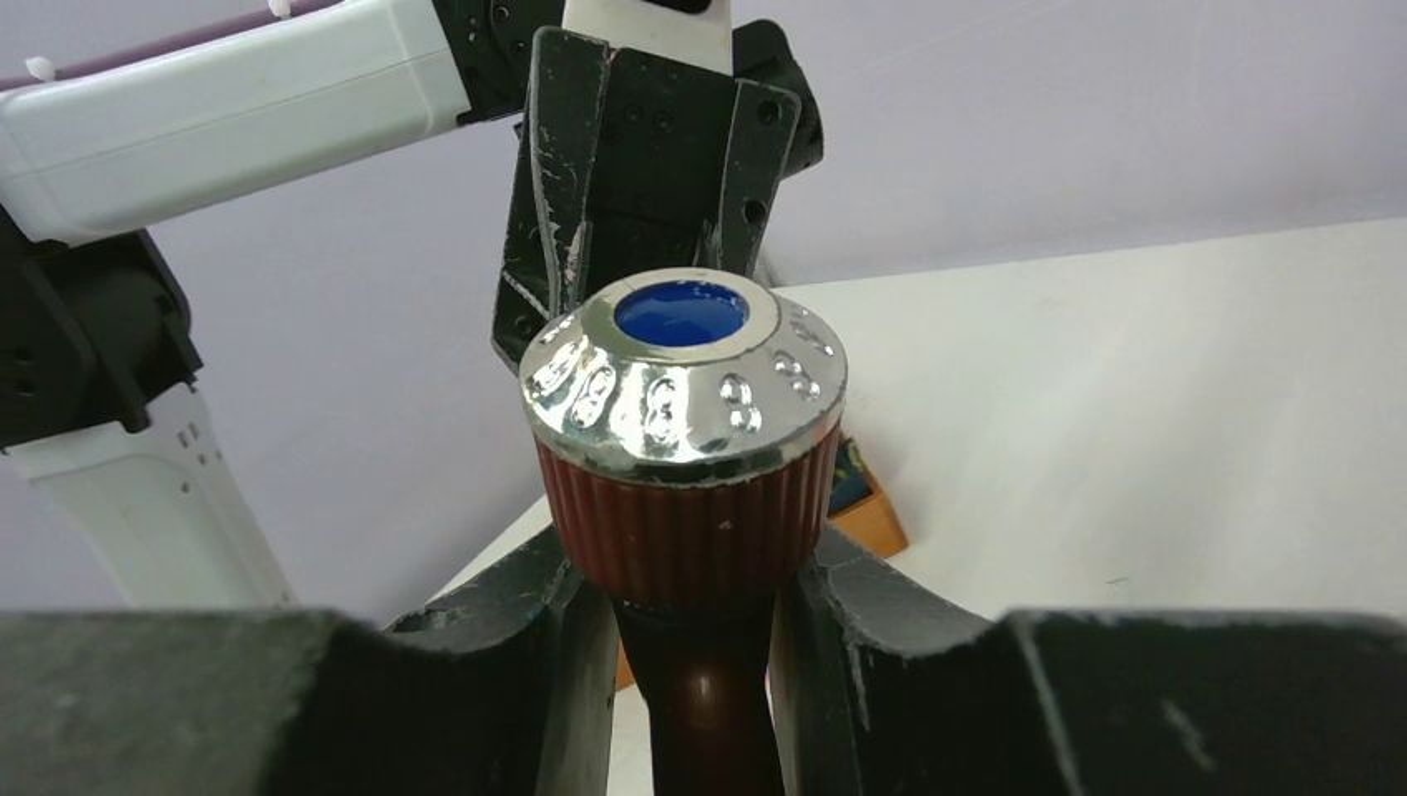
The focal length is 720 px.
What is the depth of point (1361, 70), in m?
0.518
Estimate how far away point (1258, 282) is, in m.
0.541
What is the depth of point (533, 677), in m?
0.074
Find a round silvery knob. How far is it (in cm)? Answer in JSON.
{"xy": [681, 380], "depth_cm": 7.4}
